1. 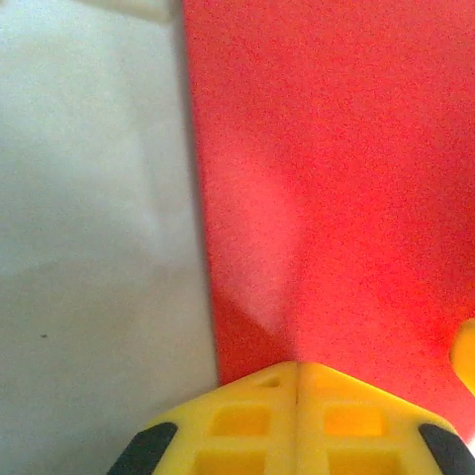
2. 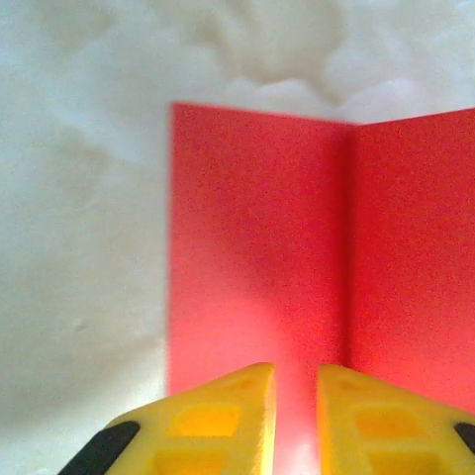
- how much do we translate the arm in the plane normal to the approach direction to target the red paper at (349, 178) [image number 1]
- You'd go 0.012 m right and 0.046 m up.
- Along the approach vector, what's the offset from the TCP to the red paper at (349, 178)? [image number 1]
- Around 0.016 m to go.
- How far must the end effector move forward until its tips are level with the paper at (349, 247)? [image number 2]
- That'd be 0.048 m.
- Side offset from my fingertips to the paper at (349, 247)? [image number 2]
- Looks like 0.018 m right.
